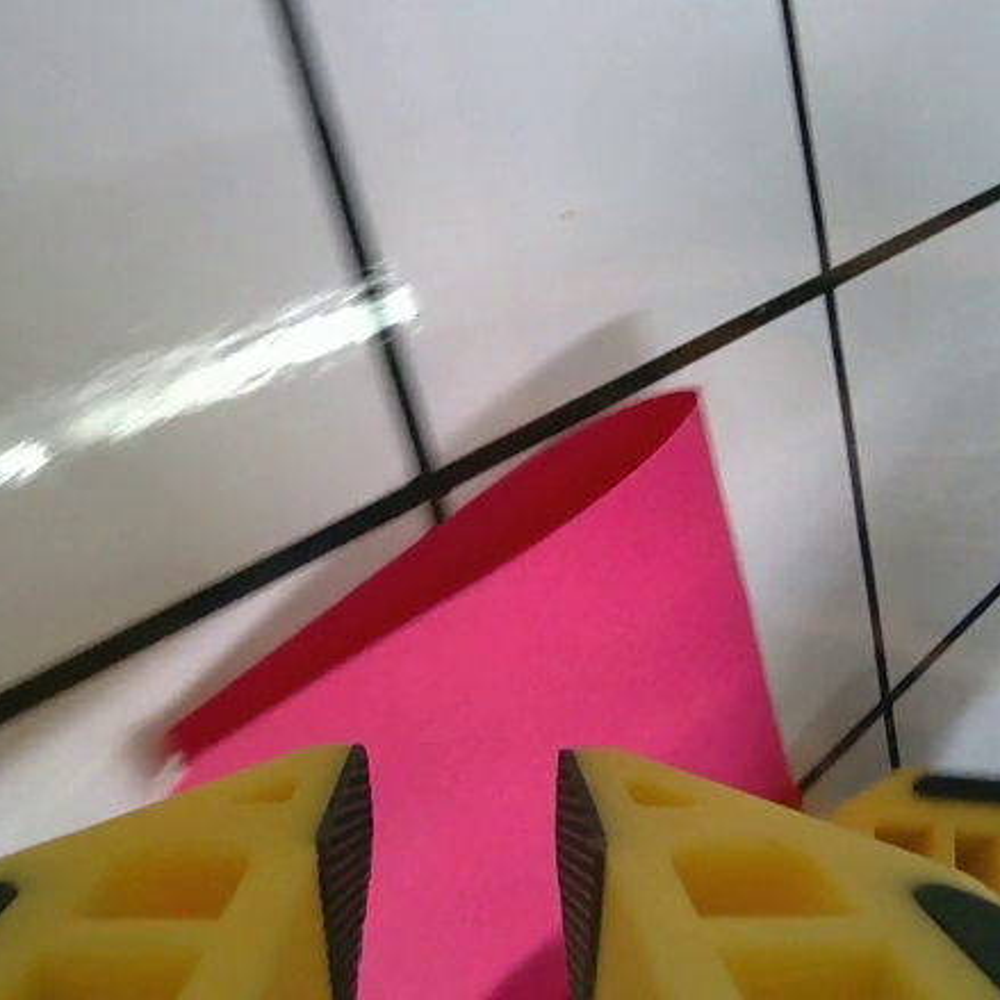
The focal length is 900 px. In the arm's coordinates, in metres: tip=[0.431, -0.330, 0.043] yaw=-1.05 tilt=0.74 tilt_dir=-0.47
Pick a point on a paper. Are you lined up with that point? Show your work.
Paper: at (575, 611)
Spot straight below the gripper: (332, 709)
Offset right in the image ~ 0.040 m
Offset up in the image ~ 0.008 m
Image right, in the arm's axes = (cos(yaw), sin(yaw)) = (cos(-1.05), sin(-1.05)) = (0.498, -0.867)
Image up, in the arm's axes = (-sin(yaw), cos(yaw)) = (0.867, 0.498)
Move = offset right * image right + offset up * image up = 0.040 * (0.498, -0.867) + 0.008 * (0.867, 0.498) = (0.027, -0.031) m
New position = tip + move = (0.431, -0.330) + (0.027, -0.031) = (0.458, -0.361) m
Distance to move = sqrt(0.027**2 + (-0.031)**2) = 0.041 m
Lined up (within 0.02 m)? 0.041 >= 0.02, so no
